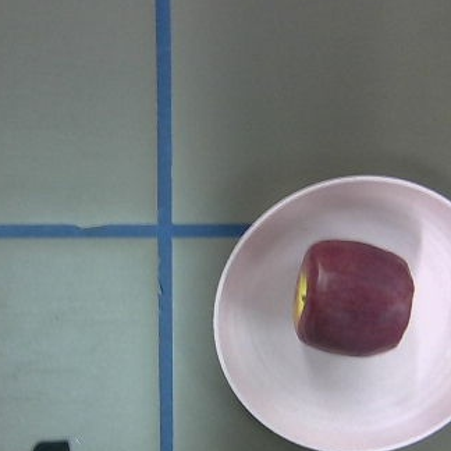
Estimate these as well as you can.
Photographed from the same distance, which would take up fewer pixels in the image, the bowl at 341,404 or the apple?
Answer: the apple
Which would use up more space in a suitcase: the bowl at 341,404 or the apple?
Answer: the bowl
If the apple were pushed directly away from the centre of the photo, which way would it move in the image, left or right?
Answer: right
